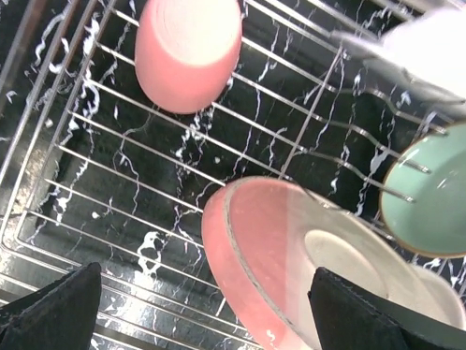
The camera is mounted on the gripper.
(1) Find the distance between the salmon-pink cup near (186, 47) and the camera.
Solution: Somewhere near 208 millimetres.
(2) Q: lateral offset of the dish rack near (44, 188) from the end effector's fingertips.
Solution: Something like 145 millimetres left.
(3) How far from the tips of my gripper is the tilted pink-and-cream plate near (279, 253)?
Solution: 90 millimetres from the fingertips.
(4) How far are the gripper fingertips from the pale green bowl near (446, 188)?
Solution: That's about 266 millimetres.
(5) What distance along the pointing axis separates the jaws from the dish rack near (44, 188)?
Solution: About 160 millimetres, forward only.
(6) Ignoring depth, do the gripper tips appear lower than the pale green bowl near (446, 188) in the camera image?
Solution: Yes.
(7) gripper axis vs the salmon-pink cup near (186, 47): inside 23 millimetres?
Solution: No.
